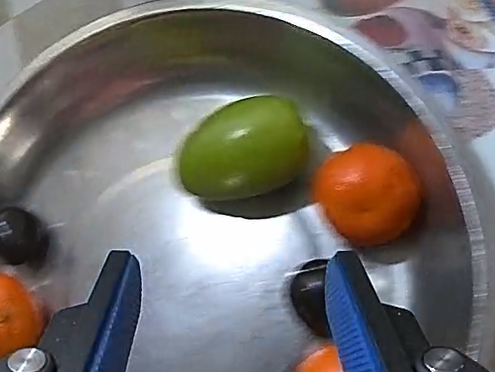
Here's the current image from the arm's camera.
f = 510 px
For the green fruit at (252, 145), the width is 1.4 in.
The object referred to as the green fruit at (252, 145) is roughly 2.1 in long.
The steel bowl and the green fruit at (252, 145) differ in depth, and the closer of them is the green fruit.
